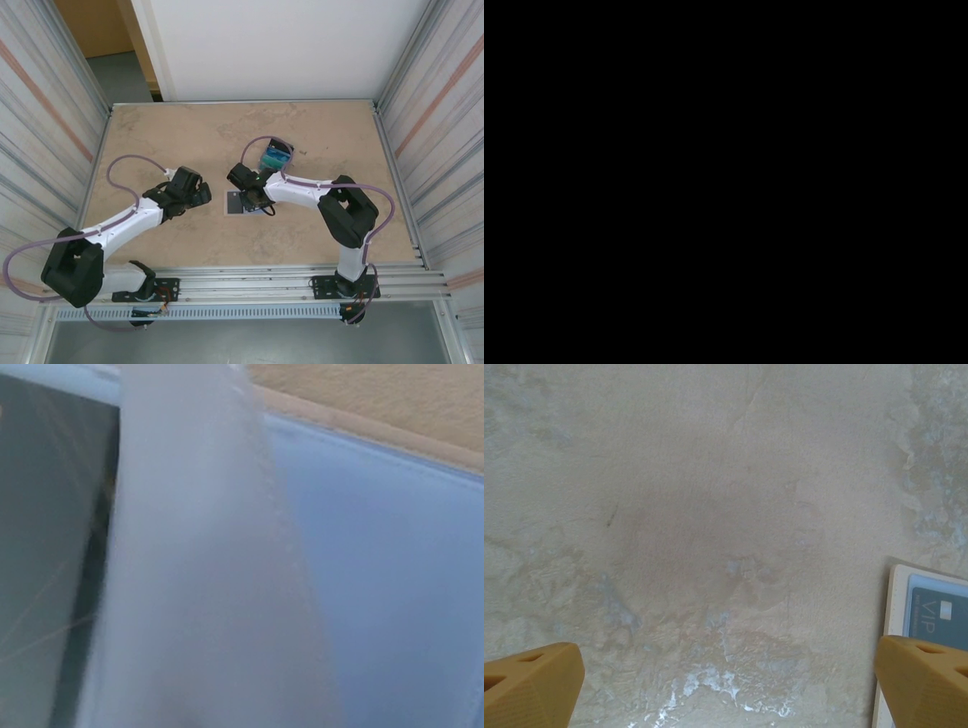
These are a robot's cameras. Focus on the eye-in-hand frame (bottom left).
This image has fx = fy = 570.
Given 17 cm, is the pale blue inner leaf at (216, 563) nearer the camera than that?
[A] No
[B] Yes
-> [B] Yes
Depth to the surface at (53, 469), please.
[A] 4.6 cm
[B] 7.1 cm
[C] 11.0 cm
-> [C] 11.0 cm
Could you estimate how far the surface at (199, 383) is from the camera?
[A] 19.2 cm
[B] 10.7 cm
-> [B] 10.7 cm
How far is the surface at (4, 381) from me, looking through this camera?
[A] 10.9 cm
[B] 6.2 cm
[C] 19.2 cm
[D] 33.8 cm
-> [A] 10.9 cm
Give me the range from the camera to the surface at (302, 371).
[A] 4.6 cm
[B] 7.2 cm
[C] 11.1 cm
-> [C] 11.1 cm
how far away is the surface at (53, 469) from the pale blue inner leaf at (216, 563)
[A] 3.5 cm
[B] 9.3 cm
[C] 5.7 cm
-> [A] 3.5 cm
